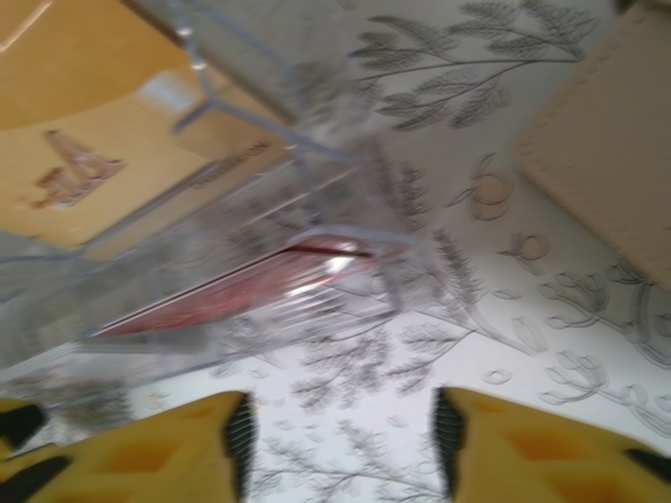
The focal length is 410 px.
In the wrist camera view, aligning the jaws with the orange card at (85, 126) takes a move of 2.1 in left and 2.4 in up.
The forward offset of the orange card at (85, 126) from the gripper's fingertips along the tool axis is 0.7 in.
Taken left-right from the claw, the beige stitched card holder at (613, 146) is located 2.7 in right.
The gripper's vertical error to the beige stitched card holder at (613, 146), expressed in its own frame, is 2.1 in up.
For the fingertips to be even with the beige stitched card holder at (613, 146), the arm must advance 1.3 in.
